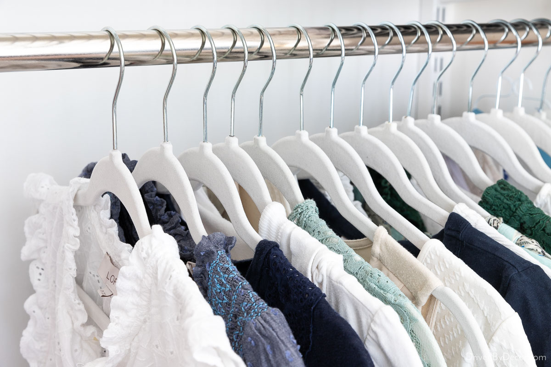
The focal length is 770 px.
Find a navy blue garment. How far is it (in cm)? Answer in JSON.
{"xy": [154, 212], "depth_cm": 81.5}
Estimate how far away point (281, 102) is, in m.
1.186
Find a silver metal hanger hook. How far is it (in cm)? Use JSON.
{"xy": [121, 76], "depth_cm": 71.0}
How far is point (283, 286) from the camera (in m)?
0.669
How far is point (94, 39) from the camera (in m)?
0.684
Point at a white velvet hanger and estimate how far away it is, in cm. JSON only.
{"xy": [358, 167], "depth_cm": 82.6}
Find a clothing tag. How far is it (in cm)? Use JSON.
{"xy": [108, 274], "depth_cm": 77.5}
